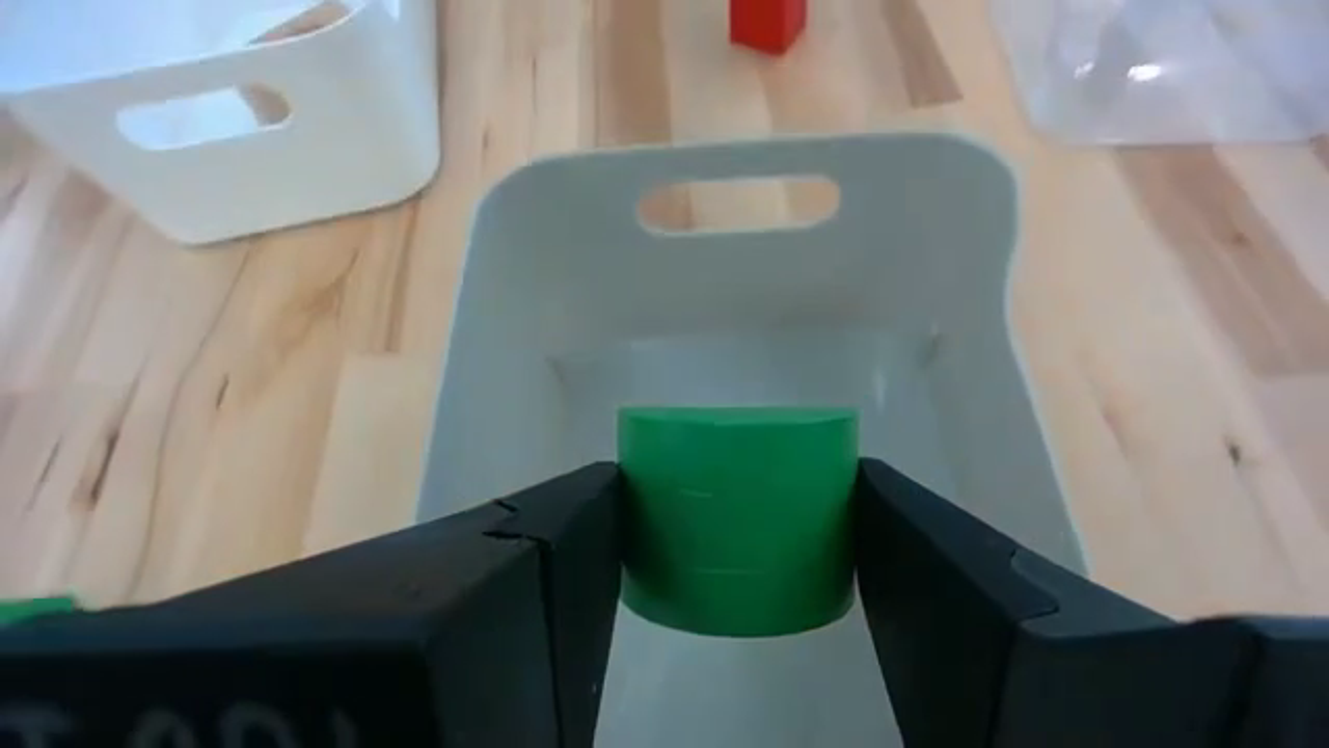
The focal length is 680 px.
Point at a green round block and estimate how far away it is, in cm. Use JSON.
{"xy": [740, 470], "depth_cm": 9.4}
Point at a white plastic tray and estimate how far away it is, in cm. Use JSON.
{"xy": [837, 312], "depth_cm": 23.1}
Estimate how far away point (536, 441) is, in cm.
20.1
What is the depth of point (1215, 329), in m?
0.232
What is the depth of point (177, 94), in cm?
22.6
